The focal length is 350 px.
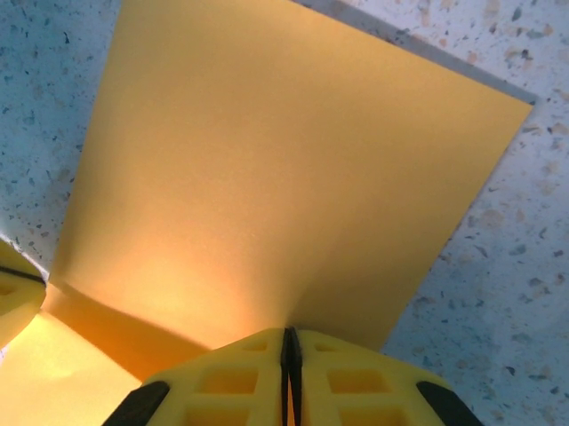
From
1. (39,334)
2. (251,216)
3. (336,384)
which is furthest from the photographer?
(39,334)

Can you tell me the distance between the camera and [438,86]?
77mm

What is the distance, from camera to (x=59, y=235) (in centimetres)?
11.0

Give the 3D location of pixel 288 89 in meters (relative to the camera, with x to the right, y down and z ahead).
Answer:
(0.001, -0.031, 0.085)

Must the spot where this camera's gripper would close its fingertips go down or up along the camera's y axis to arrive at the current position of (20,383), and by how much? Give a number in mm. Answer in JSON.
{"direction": "down", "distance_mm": 24}

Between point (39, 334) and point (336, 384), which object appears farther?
point (39, 334)

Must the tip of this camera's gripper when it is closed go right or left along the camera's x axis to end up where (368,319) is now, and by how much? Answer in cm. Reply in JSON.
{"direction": "right", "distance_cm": 1.9}

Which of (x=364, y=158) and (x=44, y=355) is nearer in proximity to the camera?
(x=364, y=158)

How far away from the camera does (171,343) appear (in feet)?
0.338

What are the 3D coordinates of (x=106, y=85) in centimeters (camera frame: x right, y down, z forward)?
(-5.2, -3.8, 9.9)

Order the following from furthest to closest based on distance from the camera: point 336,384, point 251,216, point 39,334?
1. point 39,334
2. point 251,216
3. point 336,384

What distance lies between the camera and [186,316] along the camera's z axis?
10.1cm

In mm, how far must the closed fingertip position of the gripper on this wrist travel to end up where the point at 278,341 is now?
14

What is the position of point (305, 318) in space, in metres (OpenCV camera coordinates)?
(0.005, 0.027, 0.092)

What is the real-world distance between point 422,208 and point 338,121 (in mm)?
29

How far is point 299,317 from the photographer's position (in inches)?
3.62

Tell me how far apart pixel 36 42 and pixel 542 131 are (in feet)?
0.452

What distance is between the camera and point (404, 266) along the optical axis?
3.29 inches

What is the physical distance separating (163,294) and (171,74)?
62 mm

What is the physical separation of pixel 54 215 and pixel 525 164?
131 millimetres

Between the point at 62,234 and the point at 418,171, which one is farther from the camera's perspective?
the point at 62,234

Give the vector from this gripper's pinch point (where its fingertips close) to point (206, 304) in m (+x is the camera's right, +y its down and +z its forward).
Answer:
(-0.024, -0.010, 0.005)

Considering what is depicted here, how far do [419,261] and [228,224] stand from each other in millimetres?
49

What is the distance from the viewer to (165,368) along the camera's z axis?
0.104 m

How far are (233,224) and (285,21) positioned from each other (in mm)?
52

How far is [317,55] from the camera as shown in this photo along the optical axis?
0.271 ft

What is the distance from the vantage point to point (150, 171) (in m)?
0.098
